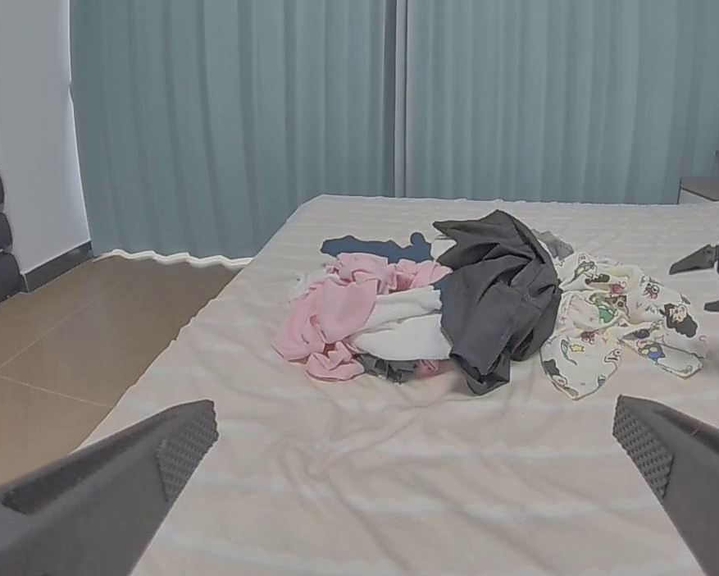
[request] From where the camera stands, is the spot at pixel (x=630, y=72) or the spot at pixel (x=568, y=354) closer?
[reply] the spot at pixel (x=568, y=354)
[request] Estimate, in the real 3D scene, the distance from the spot at pixel (x=411, y=254) to the spot at pixel (x=634, y=202). Report lengths in feet. A rough figure will do.
[reply] 5 feet
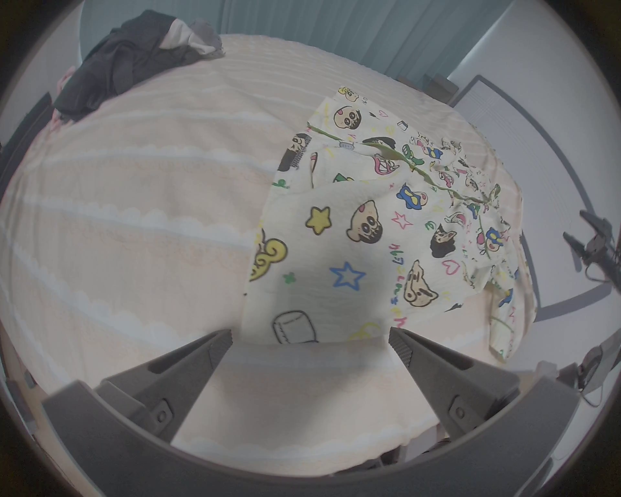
[request] From where the camera stands, is the spot at pixel (x=386, y=155) or the spot at pixel (x=269, y=163) closer?
[reply] the spot at pixel (x=269, y=163)
